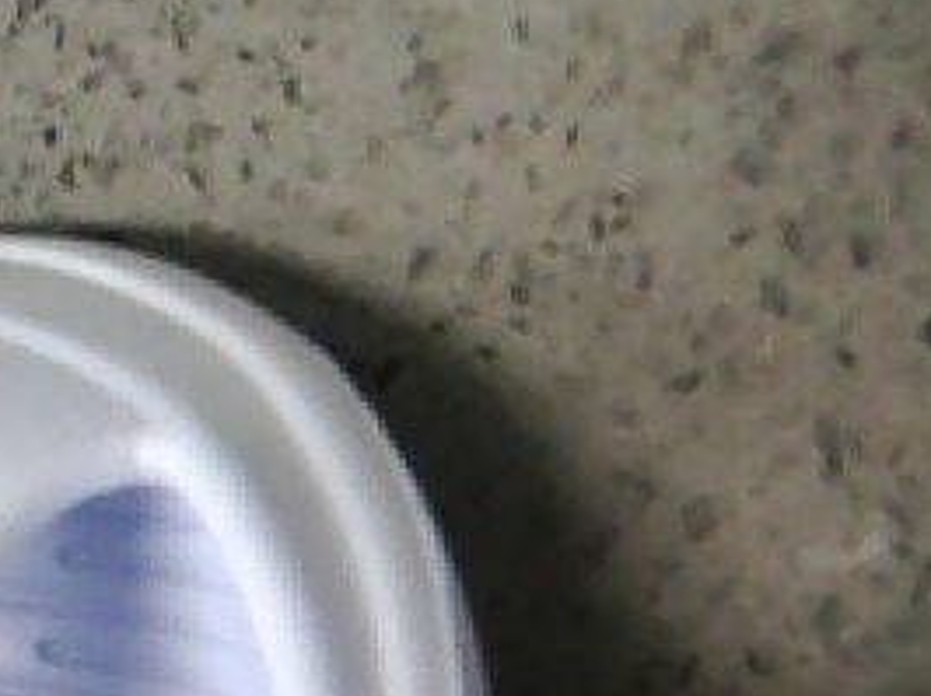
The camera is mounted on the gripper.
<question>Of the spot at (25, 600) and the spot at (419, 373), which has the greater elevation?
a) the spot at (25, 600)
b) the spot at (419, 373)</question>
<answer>a</answer>
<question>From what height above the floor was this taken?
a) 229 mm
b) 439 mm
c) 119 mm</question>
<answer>c</answer>
